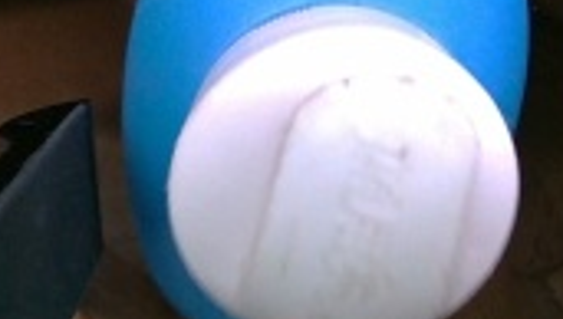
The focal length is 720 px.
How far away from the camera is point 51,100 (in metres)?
0.15

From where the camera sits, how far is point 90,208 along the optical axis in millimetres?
98

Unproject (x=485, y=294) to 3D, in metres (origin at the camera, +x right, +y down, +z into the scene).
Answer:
(0.049, 0.032, 0.173)

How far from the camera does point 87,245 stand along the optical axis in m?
0.10

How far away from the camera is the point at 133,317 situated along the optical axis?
113 mm

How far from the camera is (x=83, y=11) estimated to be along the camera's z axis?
0.678 feet

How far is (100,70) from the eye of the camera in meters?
0.18

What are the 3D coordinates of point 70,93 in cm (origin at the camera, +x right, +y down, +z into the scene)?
(-4.8, -1.5, 16.3)

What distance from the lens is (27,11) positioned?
0.18 m

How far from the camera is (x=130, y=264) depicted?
11.8 cm
